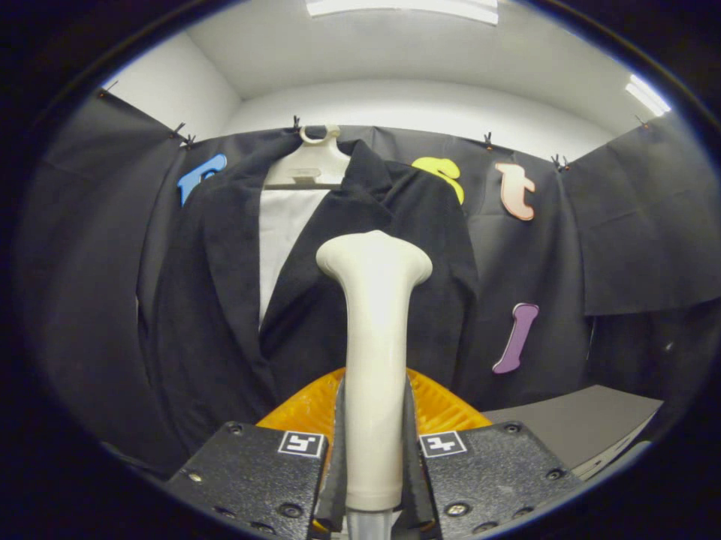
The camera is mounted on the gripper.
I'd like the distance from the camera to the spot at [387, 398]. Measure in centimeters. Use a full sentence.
Seen from the camera, the spot at [387, 398] lies at a depth of 10.0 cm.

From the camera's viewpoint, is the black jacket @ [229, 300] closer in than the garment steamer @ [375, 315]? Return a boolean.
False

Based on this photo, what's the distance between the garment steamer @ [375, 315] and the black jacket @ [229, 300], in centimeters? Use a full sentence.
The vector from the garment steamer @ [375, 315] to the black jacket @ [229, 300] has a length of 16.1 cm.

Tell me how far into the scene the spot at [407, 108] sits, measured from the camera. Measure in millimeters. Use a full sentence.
The spot at [407, 108] sits 905 mm from the camera.

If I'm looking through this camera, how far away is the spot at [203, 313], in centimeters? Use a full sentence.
In camera coordinates, the spot at [203, 313] has a depth of 21.9 cm.

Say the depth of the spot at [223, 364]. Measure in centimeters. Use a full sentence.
The spot at [223, 364] is at a depth of 20.6 cm.

